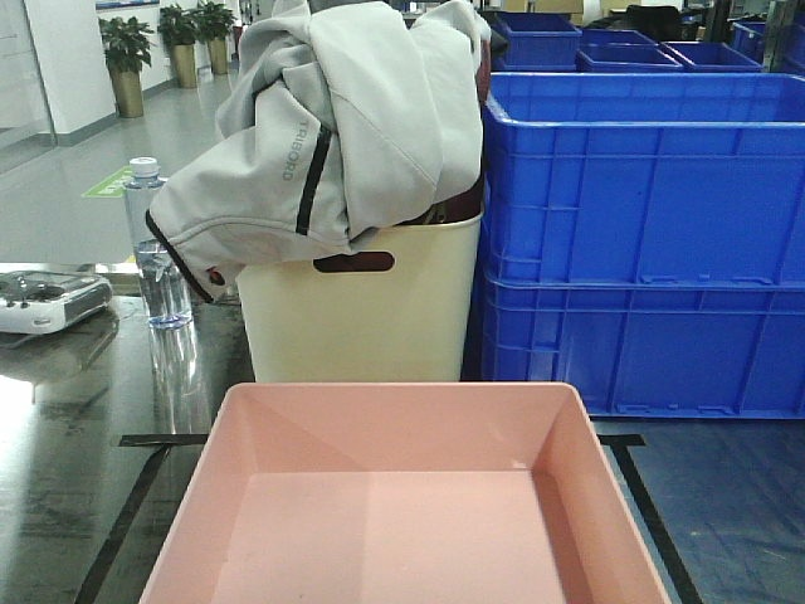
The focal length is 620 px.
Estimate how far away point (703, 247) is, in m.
0.607
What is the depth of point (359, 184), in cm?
46.7
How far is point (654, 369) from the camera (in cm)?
67.2
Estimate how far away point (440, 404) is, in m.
0.581
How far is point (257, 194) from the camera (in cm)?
46.4
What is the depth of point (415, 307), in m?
0.618
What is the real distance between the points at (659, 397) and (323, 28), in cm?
51.3
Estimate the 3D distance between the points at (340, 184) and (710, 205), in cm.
35.9
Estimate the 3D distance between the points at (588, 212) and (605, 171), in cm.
4.0
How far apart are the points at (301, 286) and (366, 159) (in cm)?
17.8
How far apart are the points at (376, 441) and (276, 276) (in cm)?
18.6
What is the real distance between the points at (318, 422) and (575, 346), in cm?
27.9
